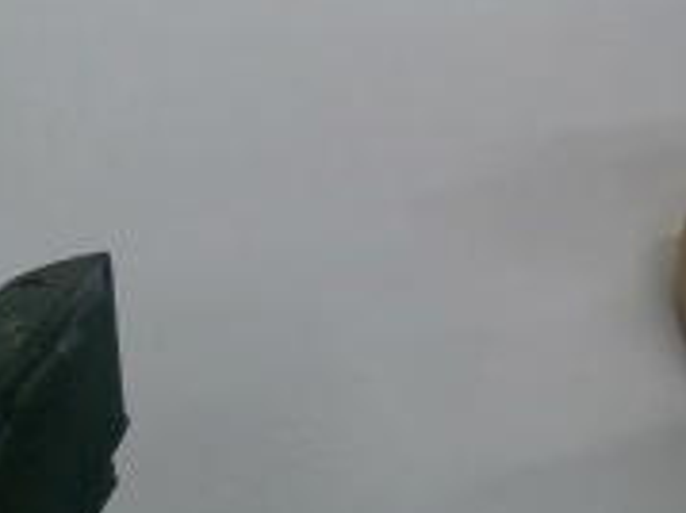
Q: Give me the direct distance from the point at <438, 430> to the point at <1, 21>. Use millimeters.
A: ~191 mm
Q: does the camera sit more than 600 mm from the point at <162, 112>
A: no
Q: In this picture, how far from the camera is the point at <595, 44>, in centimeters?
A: ~29.3 cm
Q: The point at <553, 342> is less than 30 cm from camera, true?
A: yes
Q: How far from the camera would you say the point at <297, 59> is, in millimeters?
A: ~267 mm
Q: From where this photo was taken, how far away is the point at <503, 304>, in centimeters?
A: ~20.5 cm
